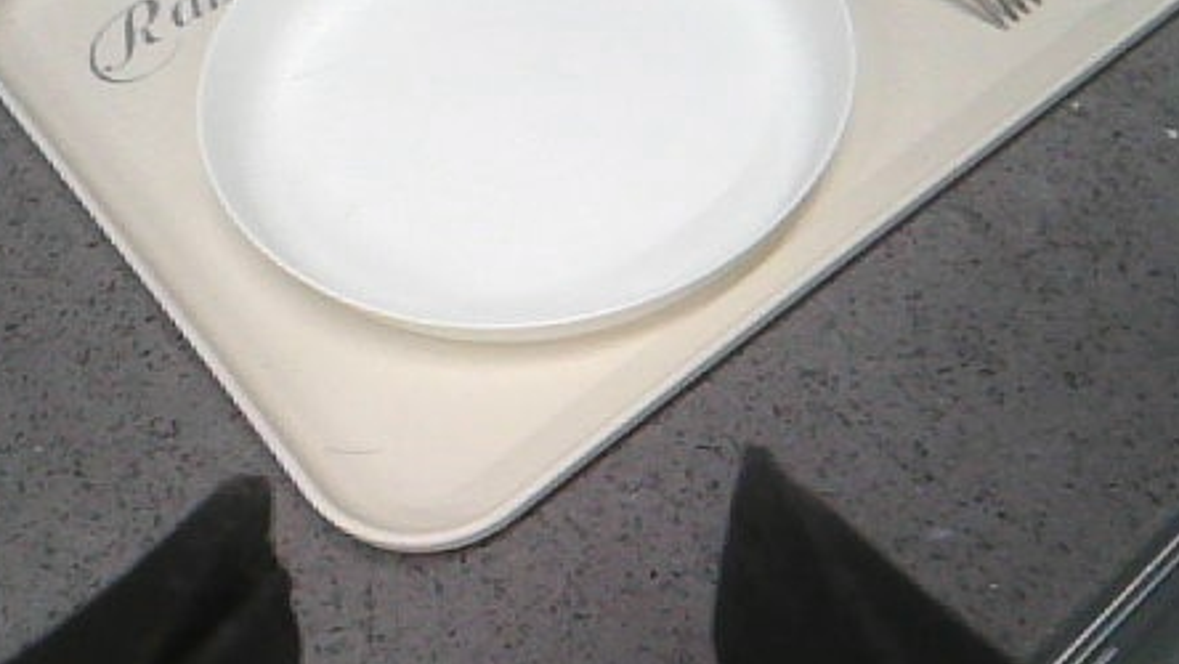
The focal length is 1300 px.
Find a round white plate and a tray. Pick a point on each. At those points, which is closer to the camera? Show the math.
Round white plate: pixel (529, 88), depth ≈ 37.8 cm
Tray: pixel (423, 442), depth ≈ 31.5 cm
Comparison: 31.5 < 37.8
Closer: tray
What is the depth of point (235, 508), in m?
0.106
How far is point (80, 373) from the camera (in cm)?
34.2
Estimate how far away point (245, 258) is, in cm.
35.5
